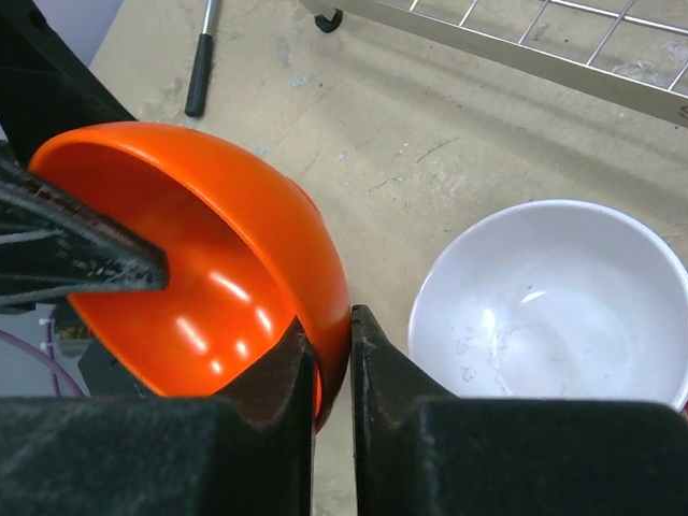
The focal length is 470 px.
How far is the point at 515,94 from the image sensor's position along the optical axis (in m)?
0.297

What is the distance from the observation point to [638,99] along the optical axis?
0.205 meters

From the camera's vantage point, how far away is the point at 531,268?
22.9 centimetres

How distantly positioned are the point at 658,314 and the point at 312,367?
15.1 centimetres

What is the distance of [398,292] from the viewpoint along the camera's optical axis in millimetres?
322

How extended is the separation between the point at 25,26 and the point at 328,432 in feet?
0.950

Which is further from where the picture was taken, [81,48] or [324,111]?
[81,48]

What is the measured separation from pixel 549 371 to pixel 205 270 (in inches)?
6.26

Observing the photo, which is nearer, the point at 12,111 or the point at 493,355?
the point at 12,111

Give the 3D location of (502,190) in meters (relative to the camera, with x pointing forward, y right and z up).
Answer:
(0.293, 0.099, 0.042)

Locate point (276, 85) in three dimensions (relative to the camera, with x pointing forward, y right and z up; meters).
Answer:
(0.409, -0.059, 0.151)

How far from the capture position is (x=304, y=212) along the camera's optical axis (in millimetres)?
124

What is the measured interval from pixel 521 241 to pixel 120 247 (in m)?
0.171

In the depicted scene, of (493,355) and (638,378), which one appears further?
(493,355)

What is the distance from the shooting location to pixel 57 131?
0.150m

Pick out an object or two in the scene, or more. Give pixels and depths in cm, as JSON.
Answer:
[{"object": "red-sided white bowl", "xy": [558, 306], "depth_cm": 22.3}]

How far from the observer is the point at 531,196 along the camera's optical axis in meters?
0.283

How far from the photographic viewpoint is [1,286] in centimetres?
14.1
